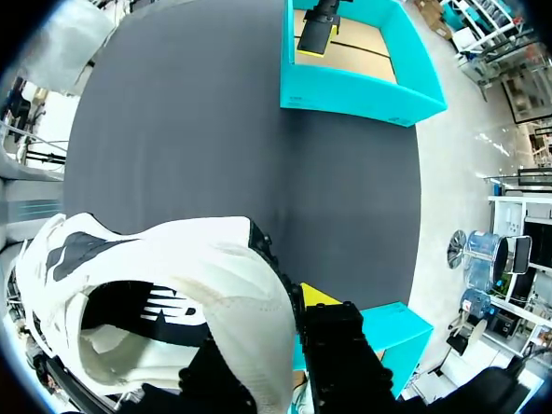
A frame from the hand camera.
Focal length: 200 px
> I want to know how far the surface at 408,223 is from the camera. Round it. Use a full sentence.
From the lens, the surface at 408,223 is about 37 centimeters away.
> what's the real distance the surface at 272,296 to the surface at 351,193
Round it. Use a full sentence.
A string stretched from the surface at 272,296 to the surface at 351,193 would measure 32 centimeters.
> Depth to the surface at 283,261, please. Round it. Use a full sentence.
The range from the camera to the surface at 283,261 is 36 centimeters.
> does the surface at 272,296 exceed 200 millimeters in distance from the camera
no
